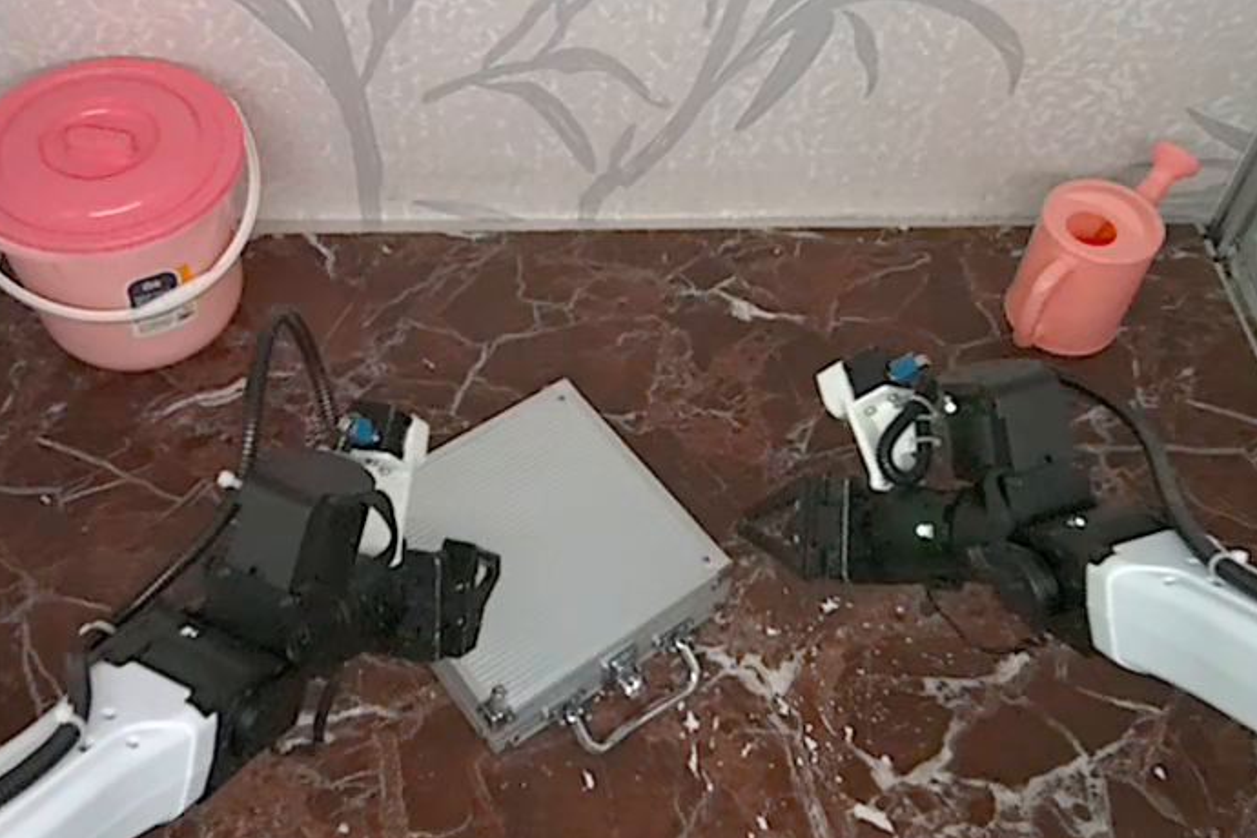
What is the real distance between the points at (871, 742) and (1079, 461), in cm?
29.5
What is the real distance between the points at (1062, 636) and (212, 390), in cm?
70.4
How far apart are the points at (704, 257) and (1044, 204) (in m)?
0.292
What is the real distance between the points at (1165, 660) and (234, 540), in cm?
44.5
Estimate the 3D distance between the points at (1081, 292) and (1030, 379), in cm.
40.6
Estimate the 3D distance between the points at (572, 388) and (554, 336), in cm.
13.2
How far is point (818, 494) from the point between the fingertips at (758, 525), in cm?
9.2
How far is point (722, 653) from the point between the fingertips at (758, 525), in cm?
12.5
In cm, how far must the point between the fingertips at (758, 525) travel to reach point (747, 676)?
13.0
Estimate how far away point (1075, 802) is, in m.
0.896
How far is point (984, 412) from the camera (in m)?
0.736
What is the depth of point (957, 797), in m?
0.898
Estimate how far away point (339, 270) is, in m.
1.210
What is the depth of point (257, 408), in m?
0.667
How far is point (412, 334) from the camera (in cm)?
116.2
